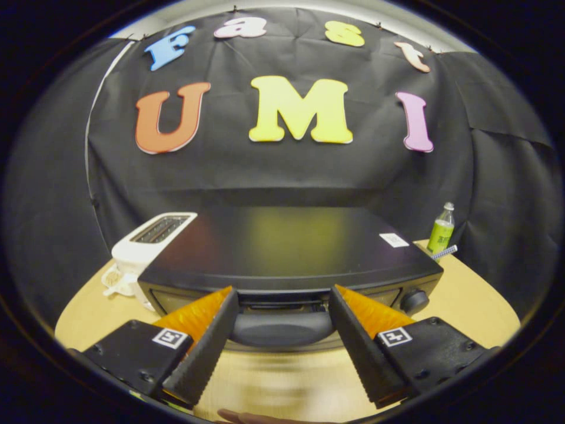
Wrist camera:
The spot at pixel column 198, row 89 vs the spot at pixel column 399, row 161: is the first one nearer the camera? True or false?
True.

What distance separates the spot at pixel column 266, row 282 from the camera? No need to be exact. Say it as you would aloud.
Fourteen centimetres.

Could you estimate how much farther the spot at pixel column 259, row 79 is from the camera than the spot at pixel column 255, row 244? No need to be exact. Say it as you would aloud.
Twenty-seven centimetres.

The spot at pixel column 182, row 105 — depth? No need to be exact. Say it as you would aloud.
Forty-six centimetres.

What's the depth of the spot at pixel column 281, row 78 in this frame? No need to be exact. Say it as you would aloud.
Forty-eight centimetres.

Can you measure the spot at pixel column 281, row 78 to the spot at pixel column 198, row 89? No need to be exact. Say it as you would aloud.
Twenty-seven centimetres.

